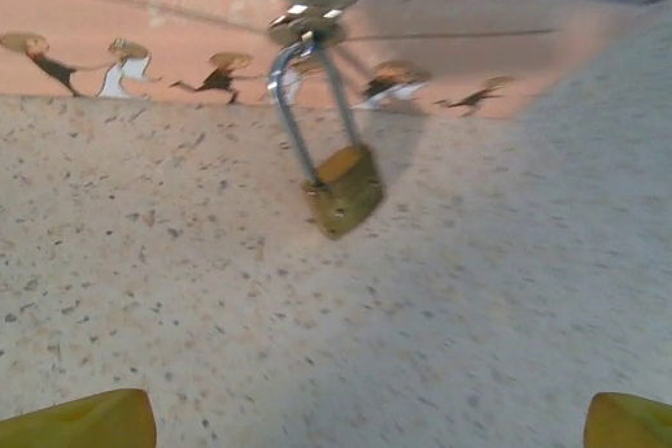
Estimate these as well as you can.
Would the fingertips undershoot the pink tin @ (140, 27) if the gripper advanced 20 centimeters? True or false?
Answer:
false
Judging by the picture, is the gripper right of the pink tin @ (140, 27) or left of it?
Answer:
right
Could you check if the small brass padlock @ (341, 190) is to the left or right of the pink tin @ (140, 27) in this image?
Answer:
right
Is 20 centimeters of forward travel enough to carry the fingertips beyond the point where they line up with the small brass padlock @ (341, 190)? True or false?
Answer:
true
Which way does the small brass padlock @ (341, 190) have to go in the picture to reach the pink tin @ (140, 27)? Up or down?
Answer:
up
